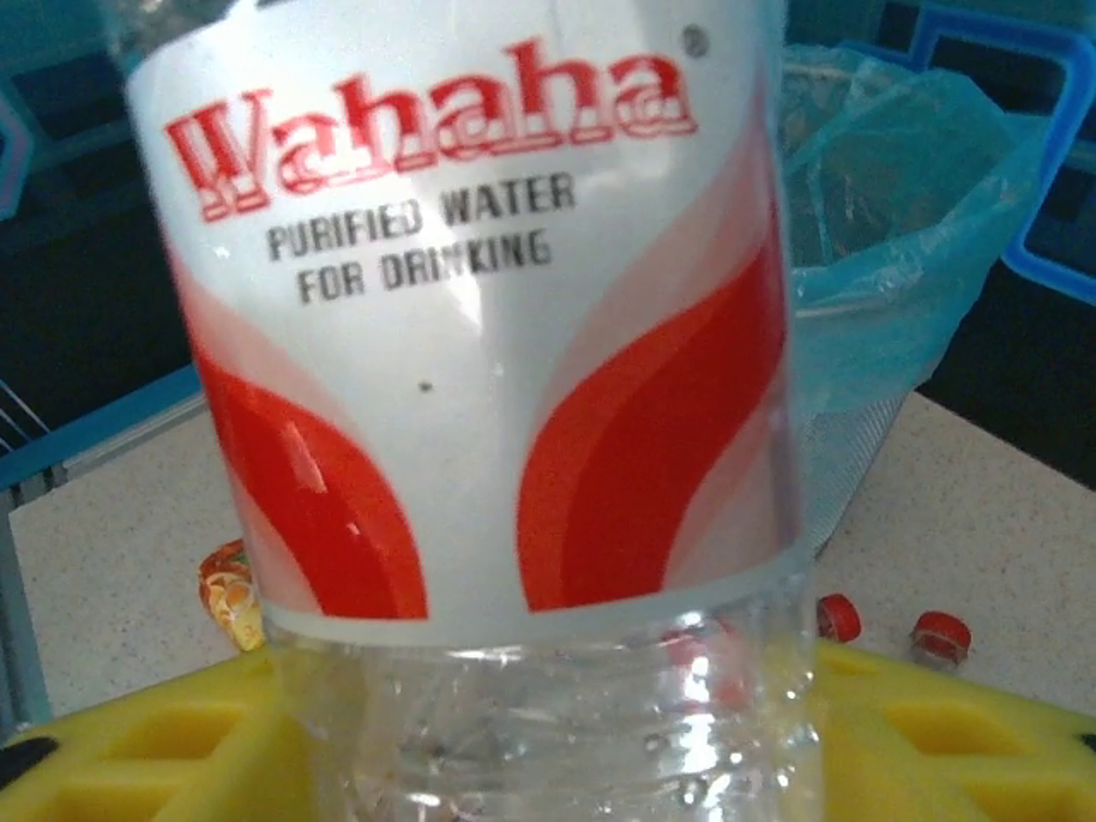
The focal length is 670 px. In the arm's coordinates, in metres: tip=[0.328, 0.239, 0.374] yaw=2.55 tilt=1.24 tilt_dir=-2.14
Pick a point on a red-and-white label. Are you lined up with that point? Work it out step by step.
Red-and-white label: at (482, 309)
Spot straight below the gripper: (560, 666)
Offset right in the image ≈ -0.001 m
Offset up in the image ≈ 0.000 m
Image right, in the arm's axes = (cos(yaw), sin(yaw)) = (cos(2.55), sin(2.55)) = (-0.830, 0.558)
Image up, in the arm's axes = (-sin(yaw), cos(yaw)) = (-0.558, -0.830)
Move = offset right · image right + offset up · image up = -0.001 · (-0.830, 0.558) + 0.000 · (-0.558, -0.830) = (0.001, -0.001) m
Target = tip + move = (0.328, 0.239) + (0.001, -0.001) = (0.329, 0.238) m
Length of the move = √(0.001² + (-0.001)²) = 0.001 m
Lined up (within 0.02 m)? 0.001 < 0.02, so yes
